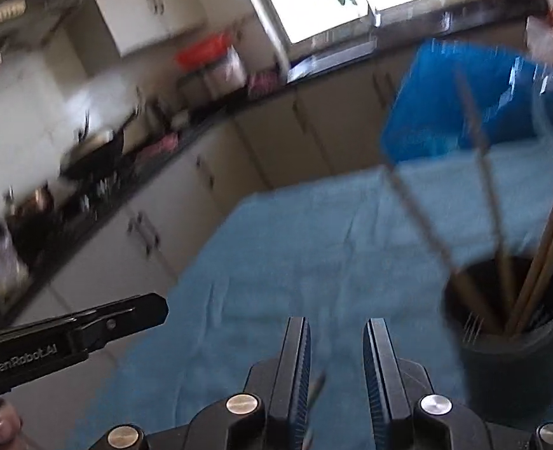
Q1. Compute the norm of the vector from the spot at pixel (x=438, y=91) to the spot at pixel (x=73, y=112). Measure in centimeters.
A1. Somewhere around 165.2 cm.

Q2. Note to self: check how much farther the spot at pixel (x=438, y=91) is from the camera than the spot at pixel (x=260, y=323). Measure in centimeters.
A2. 29.0 cm, approximately.

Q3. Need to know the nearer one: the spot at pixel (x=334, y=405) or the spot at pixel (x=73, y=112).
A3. That would be the spot at pixel (x=334, y=405).

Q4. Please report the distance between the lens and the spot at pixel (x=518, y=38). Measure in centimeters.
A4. Approximately 108.7 cm.

